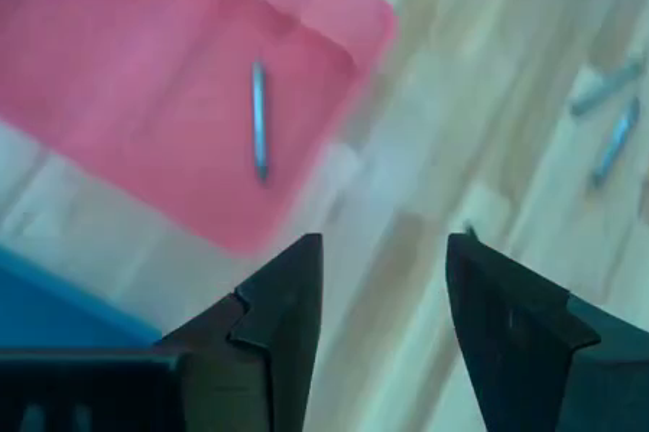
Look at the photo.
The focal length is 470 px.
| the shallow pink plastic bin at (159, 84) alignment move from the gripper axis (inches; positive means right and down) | [-6, +0] |
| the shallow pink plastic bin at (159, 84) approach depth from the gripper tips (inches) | 9 |
